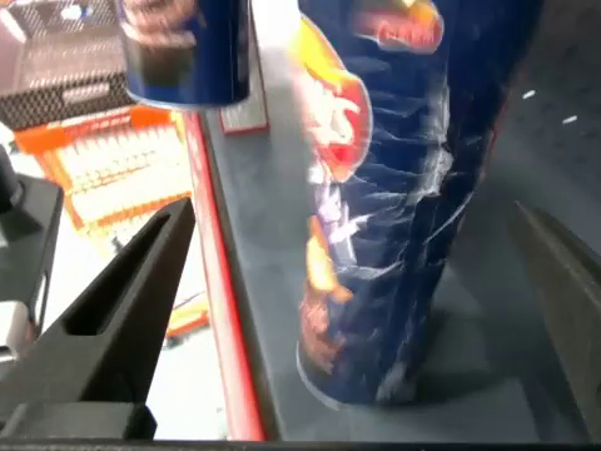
What distance is the surface at (303, 197) from the camera at, in cm? Leave out the unit.

36.5

The surface at (102, 46) or the surface at (179, 78), which one's closer?

surface at (179, 78)

please estimate depth for the surface at (540, 271)
[cm] Leave out the unit.

10.3

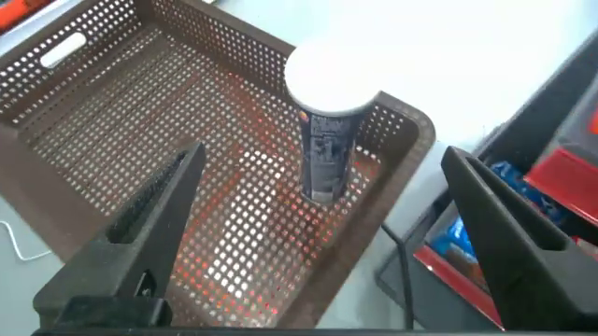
What distance is the surface at (138, 114) from the camera at, in cm? Leave out the unit.

45.2

The surface at (475, 203) or the surface at (134, 170), which one's closer?

surface at (475, 203)

please estimate depth for the surface at (529, 275)
[cm] Leave out the unit.

7.9

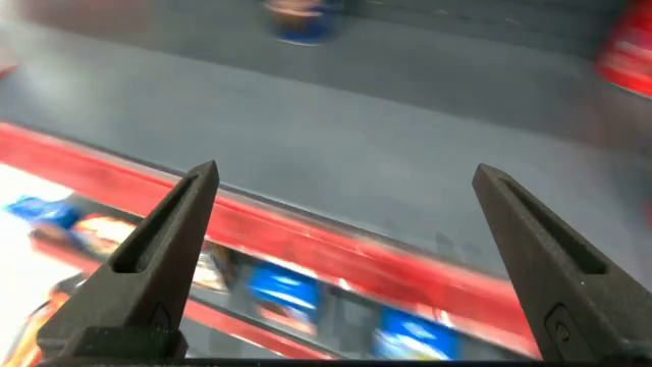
What distance is the surface at (318, 349) from the camera at, in cm? Leave out the unit.

54.3

The surface at (390, 27) or the surface at (372, 118), which one's closer?

surface at (372, 118)

please estimate depth for the surface at (186, 189)
[cm] Leave out the unit.

10.7

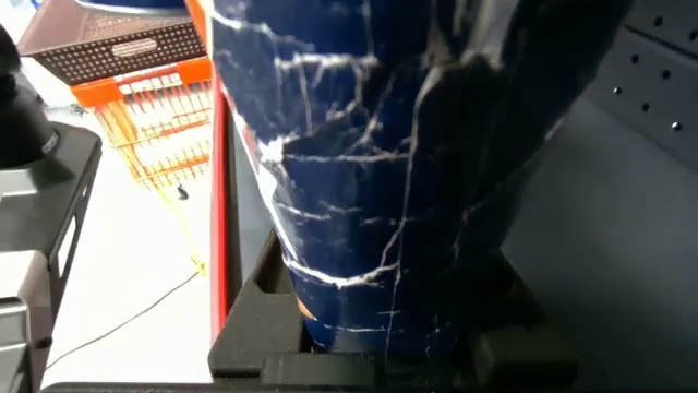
What distance is the surface at (673, 364) from the camera at, in cm? Leave out the unit.

17.1

The surface at (605, 179) or the surface at (52, 26), which one's closer?

surface at (605, 179)

please estimate depth for the surface at (109, 73)
[cm] Leave out the unit.

66.0

